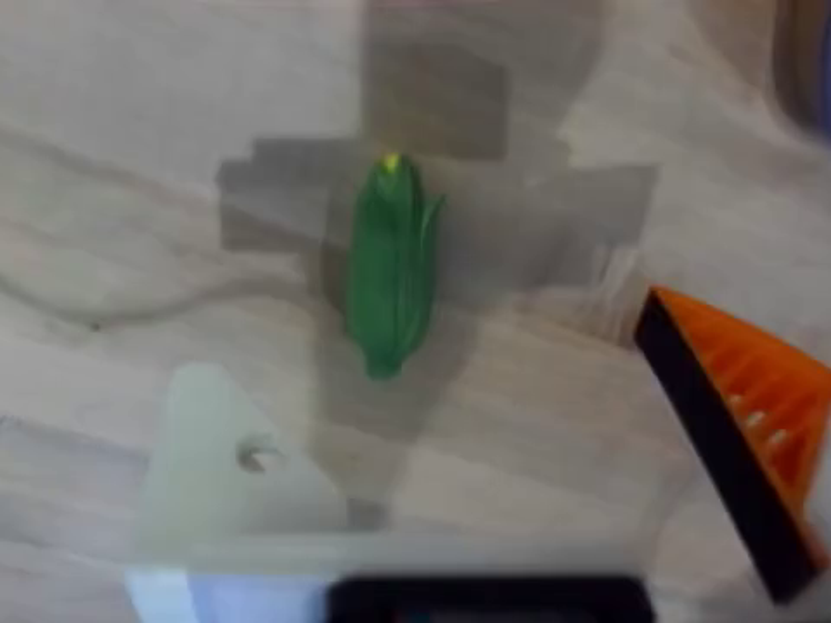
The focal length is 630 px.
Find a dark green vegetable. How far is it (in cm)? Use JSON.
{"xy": [390, 282], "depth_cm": 24.5}
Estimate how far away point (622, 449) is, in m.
0.327
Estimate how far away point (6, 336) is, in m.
0.281
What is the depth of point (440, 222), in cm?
27.3
